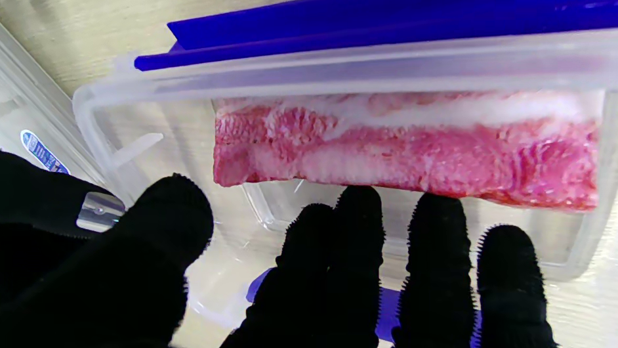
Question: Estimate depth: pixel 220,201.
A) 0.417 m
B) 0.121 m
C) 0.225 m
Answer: C

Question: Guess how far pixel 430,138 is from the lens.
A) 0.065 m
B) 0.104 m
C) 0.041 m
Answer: B

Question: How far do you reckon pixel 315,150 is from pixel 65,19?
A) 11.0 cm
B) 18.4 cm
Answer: B

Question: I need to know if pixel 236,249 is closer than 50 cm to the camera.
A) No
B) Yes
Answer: B

